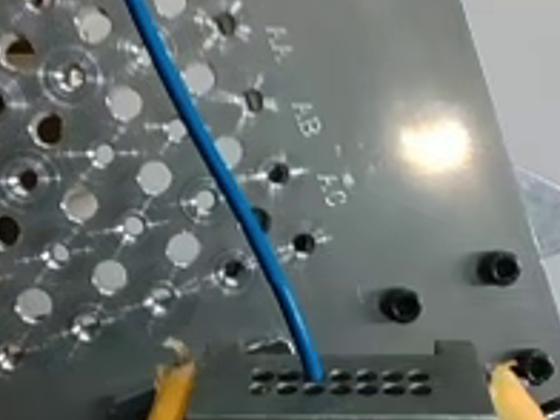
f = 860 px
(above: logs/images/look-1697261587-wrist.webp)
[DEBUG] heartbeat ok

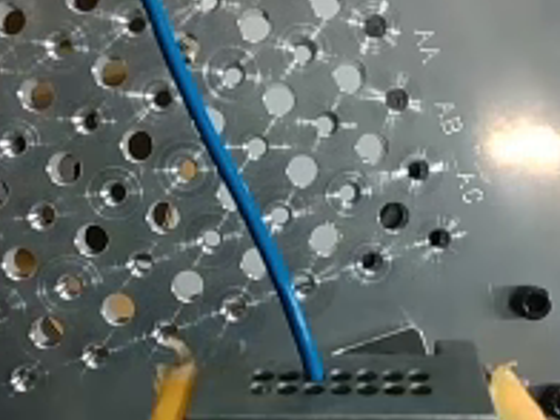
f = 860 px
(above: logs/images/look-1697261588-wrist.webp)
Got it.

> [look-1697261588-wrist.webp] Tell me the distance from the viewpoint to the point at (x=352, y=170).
23.4 centimeters
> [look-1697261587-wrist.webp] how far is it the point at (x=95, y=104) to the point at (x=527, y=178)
12.2 centimeters
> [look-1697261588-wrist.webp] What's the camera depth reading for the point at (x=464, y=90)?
23.4 centimeters
